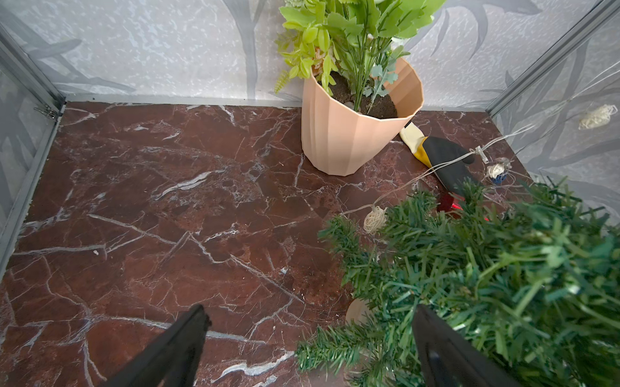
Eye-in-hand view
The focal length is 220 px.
Between the point at (502, 172) and the point at (361, 131), the one that lies farther from the camera is the point at (502, 172).
The point at (271, 291) has a depth from the camera of 34.9 centimeters.
How much farther the point at (252, 168) is than the point at (121, 245) from the camera: 10.7 centimeters.
